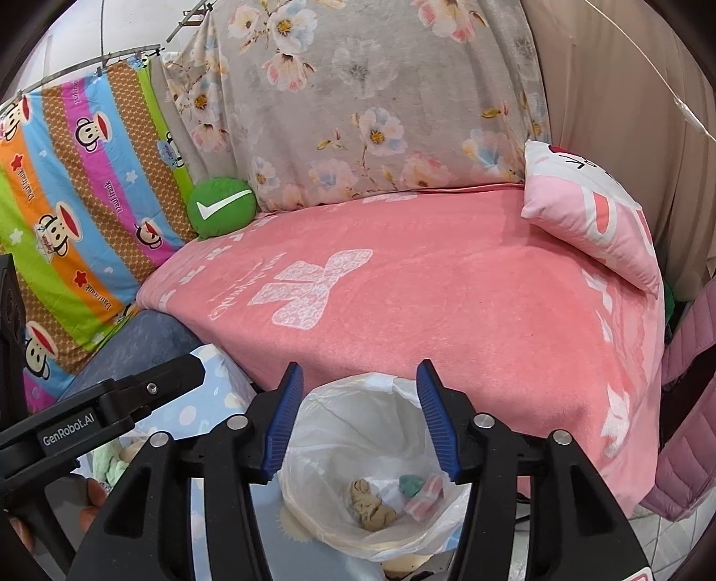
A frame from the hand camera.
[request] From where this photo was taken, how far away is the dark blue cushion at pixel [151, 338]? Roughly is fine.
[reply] roughly 0.73 meters
